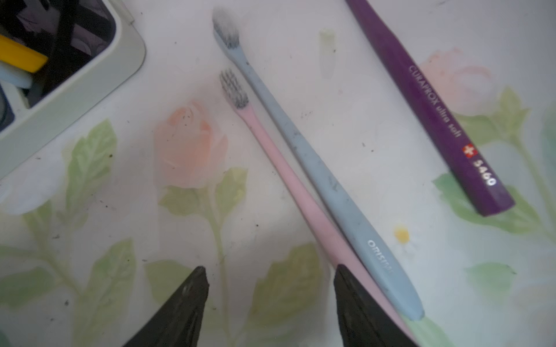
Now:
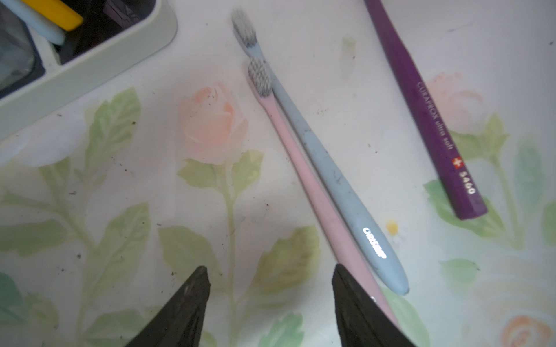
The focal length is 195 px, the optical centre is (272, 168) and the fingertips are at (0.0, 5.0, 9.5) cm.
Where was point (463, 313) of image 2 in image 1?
[502, 328]
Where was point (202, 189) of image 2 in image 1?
[186, 217]
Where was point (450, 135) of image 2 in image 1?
[456, 120]
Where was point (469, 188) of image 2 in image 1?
[488, 179]
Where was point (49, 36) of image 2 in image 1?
[16, 81]
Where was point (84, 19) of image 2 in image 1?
[49, 58]
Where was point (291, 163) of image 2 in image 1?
[279, 176]
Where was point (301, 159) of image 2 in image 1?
[288, 170]
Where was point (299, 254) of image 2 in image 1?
[298, 276]
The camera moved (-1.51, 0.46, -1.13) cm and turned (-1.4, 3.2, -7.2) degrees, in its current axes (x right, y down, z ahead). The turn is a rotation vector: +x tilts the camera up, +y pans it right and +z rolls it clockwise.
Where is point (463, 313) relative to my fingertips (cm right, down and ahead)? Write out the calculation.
In image 1: (502, 328)
Lens distortion: small
Corrected for the turn = (502, 328) rotated by (1.4, -3.2, 7.2) degrees = (454, 336)
Parallax in y = 336 - 313 = 23 px
Pixels from centre = 336 - 168 = 168 px
Depth = (focal length * move down - pixels from centre * move ahead) / parallax = (195 * 0.46 - 168 * (-1.13)) / 23 = (89.7 - (-189.84)) / 23 = 279.54 / 23 = 12.2 cm
Right of the camera: about 12.0 cm
Down from the camera: about 8.6 cm
From the fingertips = (right, down, depth) - fingertips = (12.0, 8.6, 12.2) - (0.0, 5.0, 9.5) = (12.0, 3.6, 2.7) cm
Is that point where the fingertips would close? no
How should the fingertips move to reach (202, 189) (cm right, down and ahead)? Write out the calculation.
In image 1: (186, 217)
Lens distortion: small
Corrected for the turn = (186, 217) rotated by (1.4, -3.2, 7.2) degrees = (168, 201)
Parallax in x = 168 - 202 = -34 px
Pixels from centre = 168 - 272 = -104 px
Depth = (focal length * move right - pixels from centre * move ahead) / parallax = (195 * (-1.51) - (-104) * (-1.13)) / (-34) = (-294.45 - 117.52) / (-34) = -411.97 / (-34) = 12.1 cm
Right of the camera = (x - centre x) * depth / focal length = (202 - 272) * 12.1 / 195 = -4.3 cm
Down from the camera = (y - centre y) * depth / focal length = (189 - 168) * 12.1 / 195 = 1.3 cm
From the fingertips = (right, down, depth) - fingertips = (-4.3, 1.3, 12.1) - (0.0, 5.0, 9.5) = (-4.3, -3.7, 2.6) cm
Is that point where the fingertips would close? no
